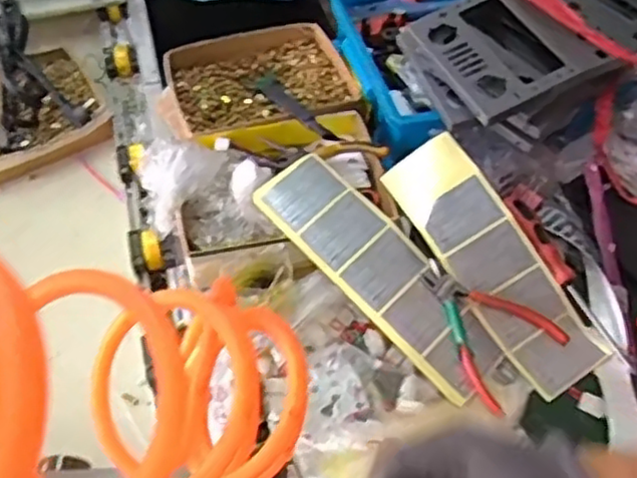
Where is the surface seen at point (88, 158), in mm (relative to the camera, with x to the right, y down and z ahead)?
(-315, -110, 934)

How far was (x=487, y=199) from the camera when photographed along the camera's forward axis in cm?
68.9

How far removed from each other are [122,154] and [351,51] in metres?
0.317

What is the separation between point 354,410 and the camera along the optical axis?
2.068ft

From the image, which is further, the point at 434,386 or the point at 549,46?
the point at 549,46

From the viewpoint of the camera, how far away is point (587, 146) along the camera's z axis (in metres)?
0.796

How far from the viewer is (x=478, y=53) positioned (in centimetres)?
69.5

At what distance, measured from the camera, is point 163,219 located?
2.154ft

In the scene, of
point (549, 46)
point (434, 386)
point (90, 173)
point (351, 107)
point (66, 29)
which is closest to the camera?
point (434, 386)

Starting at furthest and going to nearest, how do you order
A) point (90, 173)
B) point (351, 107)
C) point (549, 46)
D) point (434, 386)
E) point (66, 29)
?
1. point (66, 29)
2. point (90, 173)
3. point (351, 107)
4. point (549, 46)
5. point (434, 386)

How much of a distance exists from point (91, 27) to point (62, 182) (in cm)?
33.0

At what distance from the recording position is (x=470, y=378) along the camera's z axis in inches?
24.98

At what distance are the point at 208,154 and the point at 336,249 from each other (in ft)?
0.585

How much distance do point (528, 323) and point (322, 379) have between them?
20.8 cm

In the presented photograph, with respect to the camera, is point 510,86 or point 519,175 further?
point 519,175

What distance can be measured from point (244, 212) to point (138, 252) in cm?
15.7

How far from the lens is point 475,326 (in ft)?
2.184

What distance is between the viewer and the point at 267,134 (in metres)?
0.781

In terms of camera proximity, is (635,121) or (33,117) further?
(33,117)

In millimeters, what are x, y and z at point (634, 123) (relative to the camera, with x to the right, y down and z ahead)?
(353, -129, 774)

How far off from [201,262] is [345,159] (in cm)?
20.2

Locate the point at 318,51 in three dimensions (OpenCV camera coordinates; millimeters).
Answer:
(0, -244, 888)

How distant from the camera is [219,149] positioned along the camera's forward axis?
759mm
